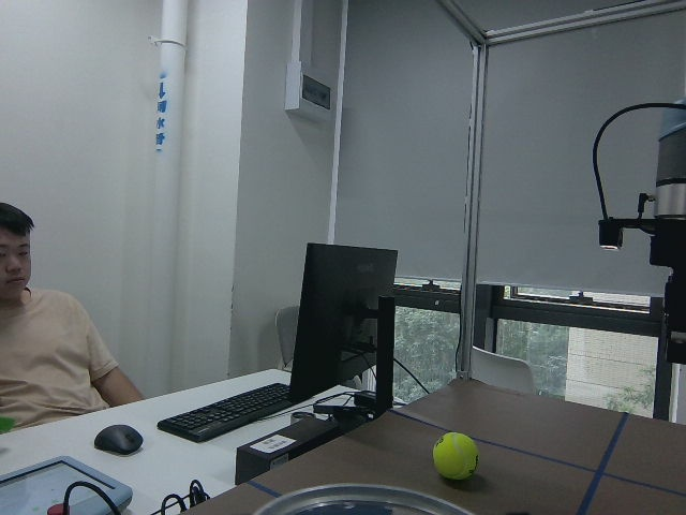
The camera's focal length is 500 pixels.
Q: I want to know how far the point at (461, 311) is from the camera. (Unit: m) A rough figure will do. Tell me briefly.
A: Around 1.4 m.
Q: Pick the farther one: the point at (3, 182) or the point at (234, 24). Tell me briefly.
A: The more distant is the point at (234, 24).
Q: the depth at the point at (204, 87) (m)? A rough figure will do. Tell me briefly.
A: 2.3 m from the camera.
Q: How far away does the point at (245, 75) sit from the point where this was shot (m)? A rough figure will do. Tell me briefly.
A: Roughly 2.2 m from the viewpoint.
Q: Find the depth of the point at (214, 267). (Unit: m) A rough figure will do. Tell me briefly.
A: I'd say 2.3 m.
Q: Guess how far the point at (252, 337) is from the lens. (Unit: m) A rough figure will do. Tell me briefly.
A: It's about 2.3 m away.
